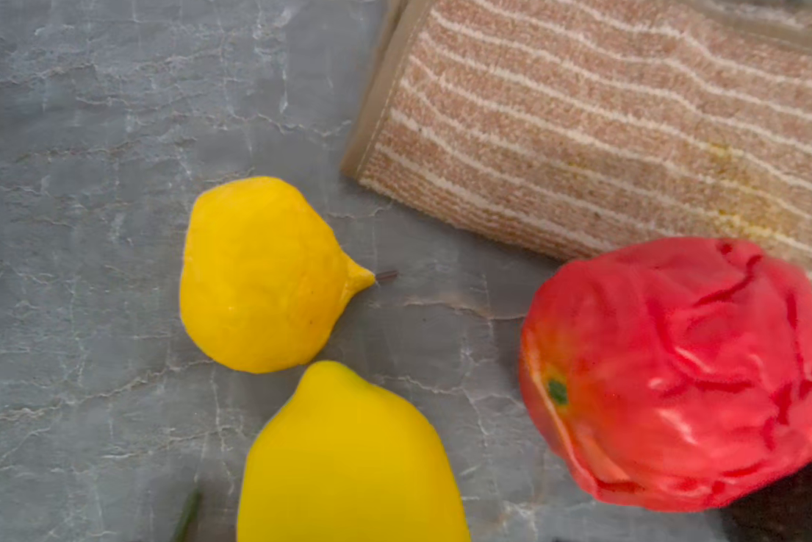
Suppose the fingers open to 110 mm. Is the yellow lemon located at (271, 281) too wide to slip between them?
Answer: No
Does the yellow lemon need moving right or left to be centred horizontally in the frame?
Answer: right
